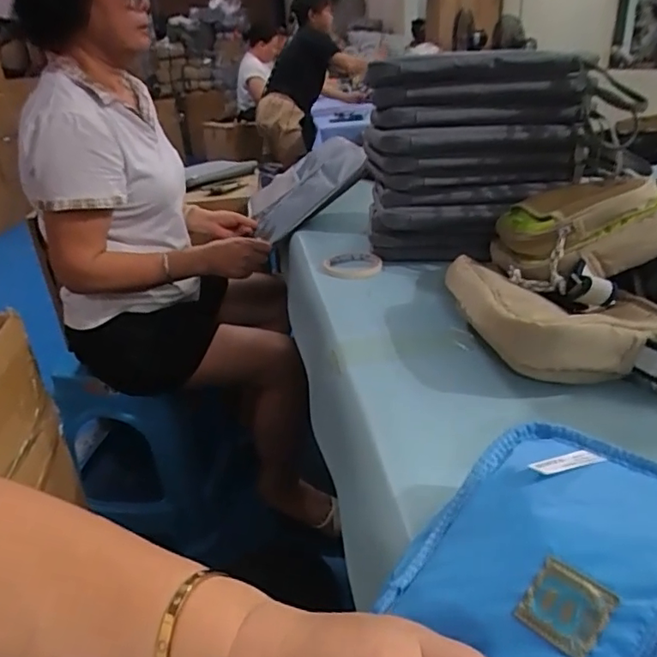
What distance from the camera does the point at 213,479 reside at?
1246 millimetres

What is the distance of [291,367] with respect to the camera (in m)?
1.073

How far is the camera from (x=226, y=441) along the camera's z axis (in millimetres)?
1190

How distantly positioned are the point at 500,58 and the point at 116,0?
1.993ft

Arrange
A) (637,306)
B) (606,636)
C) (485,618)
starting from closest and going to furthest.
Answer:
(606,636), (485,618), (637,306)

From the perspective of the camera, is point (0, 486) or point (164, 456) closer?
point (0, 486)

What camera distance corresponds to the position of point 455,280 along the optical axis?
59.5 cm

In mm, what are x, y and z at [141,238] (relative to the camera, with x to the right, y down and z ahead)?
(-354, -169, 1022)

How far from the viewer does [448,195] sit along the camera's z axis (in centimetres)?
74.6

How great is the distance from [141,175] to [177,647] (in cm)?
84.4

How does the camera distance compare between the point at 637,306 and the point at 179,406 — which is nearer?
the point at 637,306

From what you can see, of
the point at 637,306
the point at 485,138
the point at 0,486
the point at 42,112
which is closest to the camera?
the point at 0,486

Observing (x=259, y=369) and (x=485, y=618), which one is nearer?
(x=485, y=618)

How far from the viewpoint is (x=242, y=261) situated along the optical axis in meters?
0.976

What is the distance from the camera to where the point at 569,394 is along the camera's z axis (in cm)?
49.4

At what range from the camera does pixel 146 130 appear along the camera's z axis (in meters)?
0.997

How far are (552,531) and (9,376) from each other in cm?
75.6

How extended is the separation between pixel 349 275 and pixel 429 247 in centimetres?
13.1

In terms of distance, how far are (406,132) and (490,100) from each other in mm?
111

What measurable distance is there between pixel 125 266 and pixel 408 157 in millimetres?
516

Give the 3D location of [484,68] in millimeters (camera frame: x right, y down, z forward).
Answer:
(192, -322, 668)

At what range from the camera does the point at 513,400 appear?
0.491 metres

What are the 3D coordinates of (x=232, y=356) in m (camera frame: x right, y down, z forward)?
(-0.193, 0.056, 1.090)
